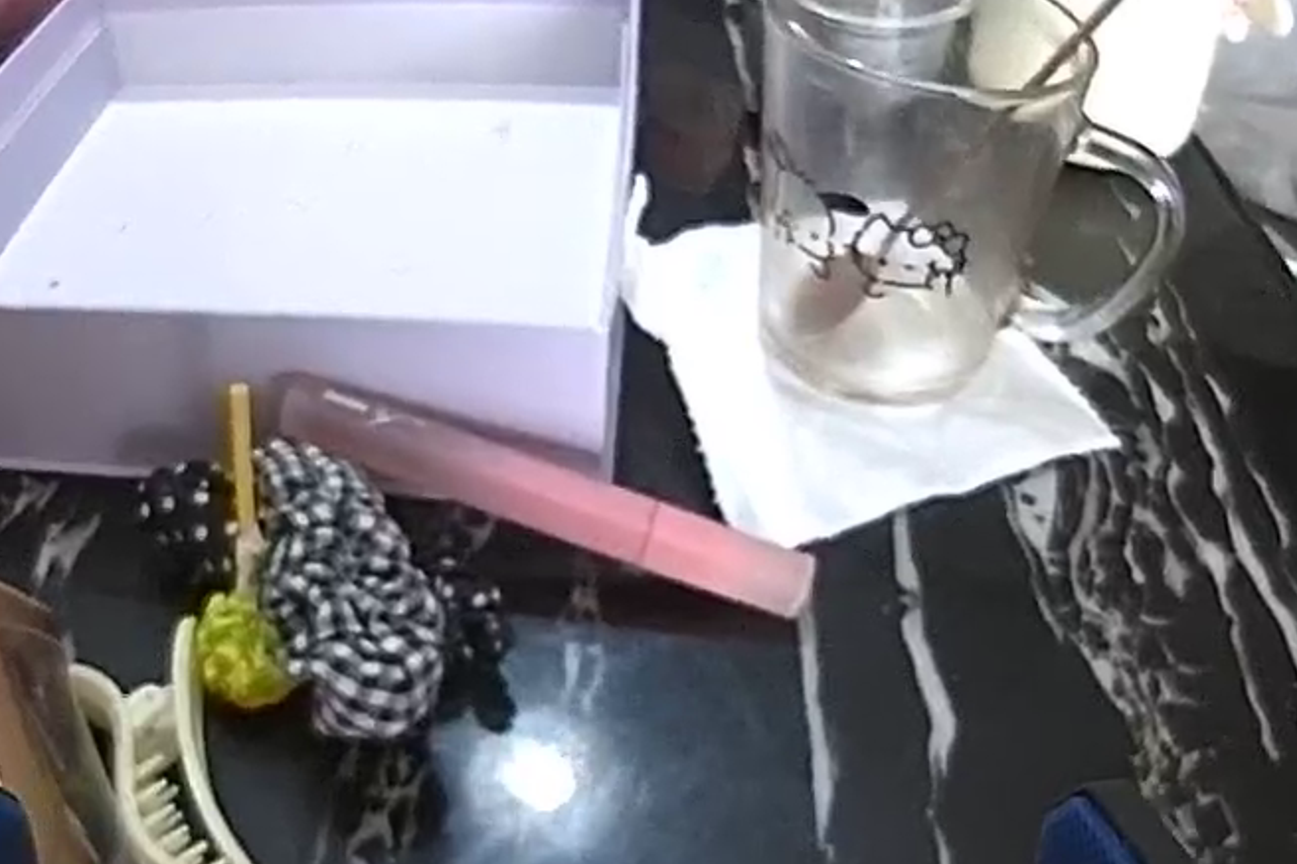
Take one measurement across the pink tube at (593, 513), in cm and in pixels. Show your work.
Actual span ≈ 13.2 cm
Opposite edges: (277, 407), (811, 586)
Apparent span = sqrt((811 - 277)^2 + (586 - 407)^2) = 563 px
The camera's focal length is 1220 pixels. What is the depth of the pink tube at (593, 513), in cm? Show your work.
Depth = focal length * actual span / apparent span = 1220 * 13.2 / 563 = 28.6 cm
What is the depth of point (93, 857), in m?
0.201
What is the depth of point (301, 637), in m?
0.229
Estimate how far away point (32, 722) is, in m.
0.218
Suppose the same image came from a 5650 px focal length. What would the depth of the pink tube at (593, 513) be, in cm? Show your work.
Depth = focal length * actual span / apparent span = 5650 * 13.2 / 563 = 132.5 cm
